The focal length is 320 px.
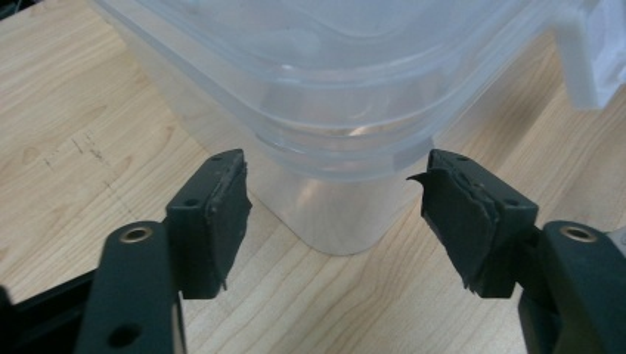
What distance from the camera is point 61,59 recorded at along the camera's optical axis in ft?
0.886

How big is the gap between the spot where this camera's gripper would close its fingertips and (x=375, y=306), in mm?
77

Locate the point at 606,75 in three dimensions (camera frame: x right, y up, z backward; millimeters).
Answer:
(140, 49, -152)

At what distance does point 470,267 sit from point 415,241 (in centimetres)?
9.3

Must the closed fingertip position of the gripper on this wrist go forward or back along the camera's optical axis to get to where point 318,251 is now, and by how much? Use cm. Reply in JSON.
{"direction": "forward", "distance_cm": 5.9}

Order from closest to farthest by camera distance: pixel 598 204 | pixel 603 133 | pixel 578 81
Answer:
pixel 578 81 < pixel 598 204 < pixel 603 133

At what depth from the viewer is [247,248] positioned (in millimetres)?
174

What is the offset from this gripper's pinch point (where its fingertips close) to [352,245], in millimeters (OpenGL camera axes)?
(10, -33, -54)

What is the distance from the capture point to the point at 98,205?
19.4 centimetres

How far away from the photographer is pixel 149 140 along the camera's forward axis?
0.218 meters

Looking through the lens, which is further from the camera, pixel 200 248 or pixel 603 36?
pixel 603 36

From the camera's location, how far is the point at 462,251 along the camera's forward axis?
8.3 cm

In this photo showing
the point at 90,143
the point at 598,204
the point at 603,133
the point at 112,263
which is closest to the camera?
the point at 112,263

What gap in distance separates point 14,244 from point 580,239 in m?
0.259

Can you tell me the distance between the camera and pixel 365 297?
15.8 cm

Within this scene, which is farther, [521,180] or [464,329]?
[521,180]

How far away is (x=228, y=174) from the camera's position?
90mm

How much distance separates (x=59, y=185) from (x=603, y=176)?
1.083 ft

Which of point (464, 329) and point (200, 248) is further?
point (464, 329)

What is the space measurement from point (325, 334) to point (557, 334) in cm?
10.7

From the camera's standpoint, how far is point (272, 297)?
161 millimetres

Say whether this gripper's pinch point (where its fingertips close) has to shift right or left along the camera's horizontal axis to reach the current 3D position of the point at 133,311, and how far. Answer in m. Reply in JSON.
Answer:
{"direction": "left", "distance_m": 0.040}

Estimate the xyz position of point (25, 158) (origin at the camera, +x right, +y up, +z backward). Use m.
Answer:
(-0.196, 0.013, -0.217)

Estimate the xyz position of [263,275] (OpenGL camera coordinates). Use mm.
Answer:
(-26, -51, -167)

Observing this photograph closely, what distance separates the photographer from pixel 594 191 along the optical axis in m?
0.178

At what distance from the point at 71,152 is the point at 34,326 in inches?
7.80

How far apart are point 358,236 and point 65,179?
0.625 ft
